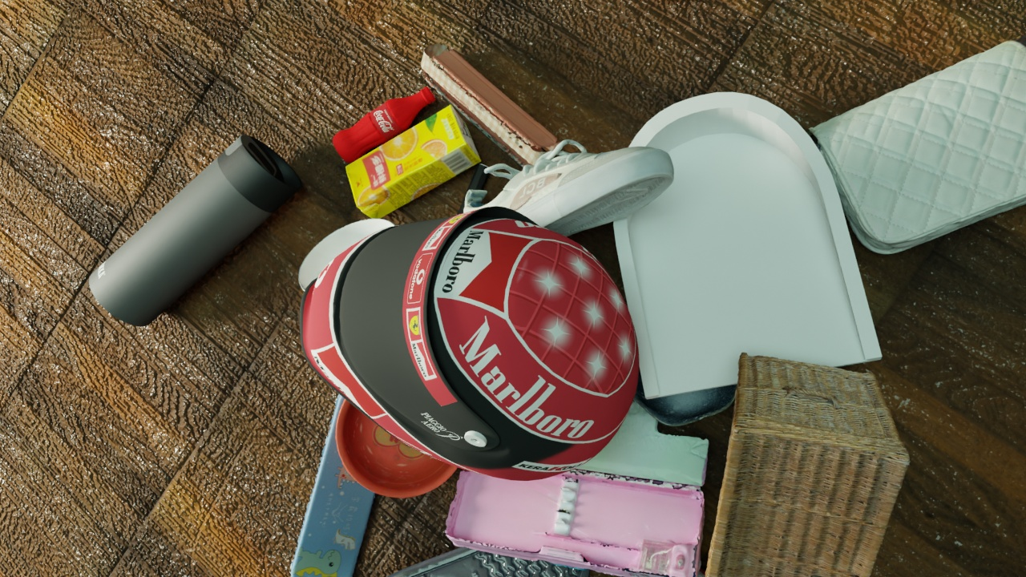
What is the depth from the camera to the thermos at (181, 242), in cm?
81.7
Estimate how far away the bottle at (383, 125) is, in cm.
79.4
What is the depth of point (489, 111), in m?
0.74
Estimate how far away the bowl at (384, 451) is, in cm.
73.7
